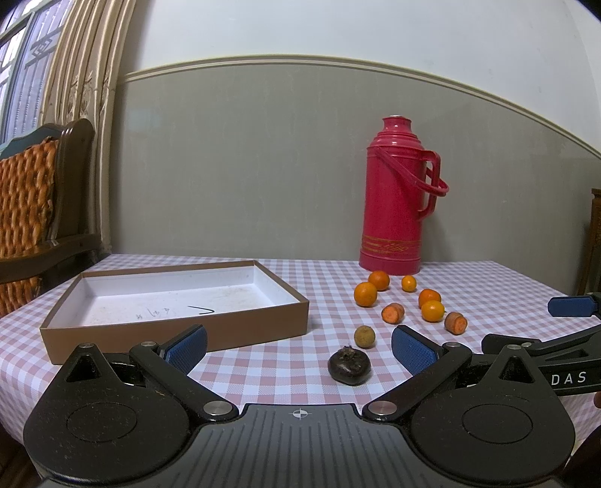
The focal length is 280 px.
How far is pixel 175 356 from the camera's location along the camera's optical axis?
10.1 centimetres

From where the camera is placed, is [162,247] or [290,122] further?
[162,247]

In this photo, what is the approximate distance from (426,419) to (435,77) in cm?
91.8

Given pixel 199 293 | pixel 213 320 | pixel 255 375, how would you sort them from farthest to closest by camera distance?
pixel 199 293
pixel 213 320
pixel 255 375

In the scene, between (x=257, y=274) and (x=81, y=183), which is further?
(x=81, y=183)

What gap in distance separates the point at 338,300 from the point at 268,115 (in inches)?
20.22

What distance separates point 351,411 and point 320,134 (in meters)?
0.724

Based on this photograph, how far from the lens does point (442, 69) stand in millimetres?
654

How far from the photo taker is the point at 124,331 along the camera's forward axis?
24.4 centimetres

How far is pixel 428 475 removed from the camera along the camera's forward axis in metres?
0.037

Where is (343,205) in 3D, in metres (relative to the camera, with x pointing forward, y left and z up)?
(0.731, -0.114, 0.139)

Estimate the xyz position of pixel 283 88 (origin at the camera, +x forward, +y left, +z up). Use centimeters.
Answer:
(65.2, 4.6, 45.3)

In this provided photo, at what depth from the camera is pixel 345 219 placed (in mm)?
739

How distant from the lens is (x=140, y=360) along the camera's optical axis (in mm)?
78

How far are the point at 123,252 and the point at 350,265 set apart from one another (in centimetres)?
66.6

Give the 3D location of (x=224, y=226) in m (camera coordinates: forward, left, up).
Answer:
(0.732, 0.204, 0.087)

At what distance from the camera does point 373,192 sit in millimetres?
613

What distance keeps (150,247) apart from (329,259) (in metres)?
0.519

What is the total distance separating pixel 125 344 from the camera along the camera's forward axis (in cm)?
24.7

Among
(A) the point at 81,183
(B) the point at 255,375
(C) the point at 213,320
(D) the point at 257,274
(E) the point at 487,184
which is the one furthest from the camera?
(E) the point at 487,184

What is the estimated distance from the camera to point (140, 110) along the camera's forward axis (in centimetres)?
64.1

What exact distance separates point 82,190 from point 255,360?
71.6 cm

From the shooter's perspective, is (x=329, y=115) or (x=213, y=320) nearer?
(x=213, y=320)
